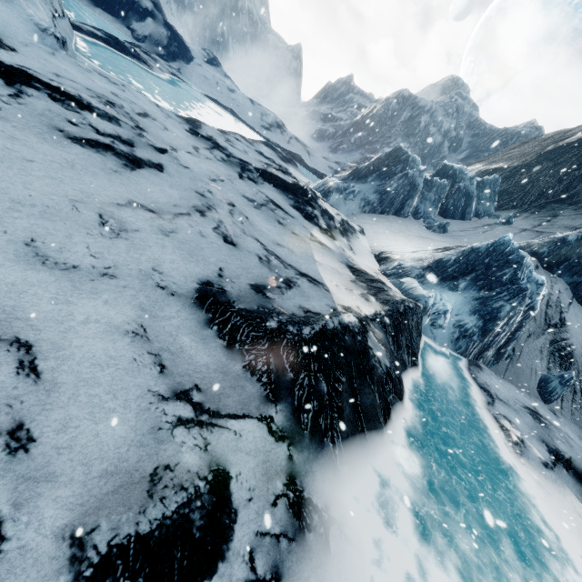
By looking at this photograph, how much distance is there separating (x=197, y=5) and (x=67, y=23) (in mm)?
69850

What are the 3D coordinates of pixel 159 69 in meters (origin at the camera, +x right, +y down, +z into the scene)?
(-13.09, -22.06, 28.98)

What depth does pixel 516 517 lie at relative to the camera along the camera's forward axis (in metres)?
7.58

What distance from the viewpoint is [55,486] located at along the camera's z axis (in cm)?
271

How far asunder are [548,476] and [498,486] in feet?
10.9

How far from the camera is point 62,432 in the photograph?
3035mm

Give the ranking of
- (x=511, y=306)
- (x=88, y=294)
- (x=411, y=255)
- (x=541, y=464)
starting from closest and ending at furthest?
(x=88, y=294) → (x=541, y=464) → (x=511, y=306) → (x=411, y=255)

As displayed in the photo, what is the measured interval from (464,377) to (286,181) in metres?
13.5

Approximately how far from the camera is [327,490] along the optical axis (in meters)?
4.73

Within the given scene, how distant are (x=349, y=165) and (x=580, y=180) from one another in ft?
106

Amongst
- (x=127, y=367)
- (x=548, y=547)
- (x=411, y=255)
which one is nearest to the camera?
(x=127, y=367)

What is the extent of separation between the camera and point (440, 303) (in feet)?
50.2

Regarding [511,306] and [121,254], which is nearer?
[121,254]

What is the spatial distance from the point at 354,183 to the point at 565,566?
26.1m

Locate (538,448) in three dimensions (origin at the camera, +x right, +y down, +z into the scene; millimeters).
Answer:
(9214, 5867, 10820)

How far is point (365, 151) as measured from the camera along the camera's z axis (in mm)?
62688

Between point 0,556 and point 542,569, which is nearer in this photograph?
point 0,556

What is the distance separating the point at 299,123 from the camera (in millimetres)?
70438

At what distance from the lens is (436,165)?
62812mm

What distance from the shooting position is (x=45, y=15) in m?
13.5

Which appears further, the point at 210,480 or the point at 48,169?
the point at 48,169

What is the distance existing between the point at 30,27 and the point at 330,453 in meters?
18.6

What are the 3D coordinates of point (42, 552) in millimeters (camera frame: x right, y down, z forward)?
(-2032, 2136, 2377)
